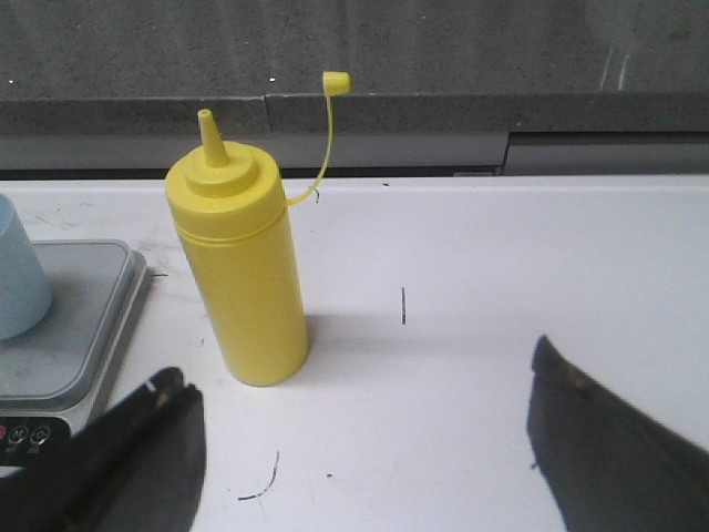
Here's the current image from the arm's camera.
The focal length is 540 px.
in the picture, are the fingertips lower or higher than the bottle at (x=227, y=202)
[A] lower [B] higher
A
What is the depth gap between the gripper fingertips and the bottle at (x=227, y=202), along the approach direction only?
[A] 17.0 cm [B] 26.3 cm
A
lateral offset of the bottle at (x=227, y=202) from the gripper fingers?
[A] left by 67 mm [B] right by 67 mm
A
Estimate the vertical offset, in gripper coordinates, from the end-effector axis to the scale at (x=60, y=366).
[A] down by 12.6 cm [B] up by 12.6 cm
A
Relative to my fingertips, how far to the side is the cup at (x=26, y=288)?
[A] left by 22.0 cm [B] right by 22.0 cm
A
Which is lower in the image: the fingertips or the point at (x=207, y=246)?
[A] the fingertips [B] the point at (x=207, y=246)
A
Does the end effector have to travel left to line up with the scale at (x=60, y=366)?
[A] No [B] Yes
B
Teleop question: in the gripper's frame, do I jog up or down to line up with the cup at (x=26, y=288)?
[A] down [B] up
A
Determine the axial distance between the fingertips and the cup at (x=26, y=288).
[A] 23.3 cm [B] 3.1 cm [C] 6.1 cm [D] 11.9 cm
A
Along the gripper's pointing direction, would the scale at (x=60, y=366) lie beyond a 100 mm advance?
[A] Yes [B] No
A
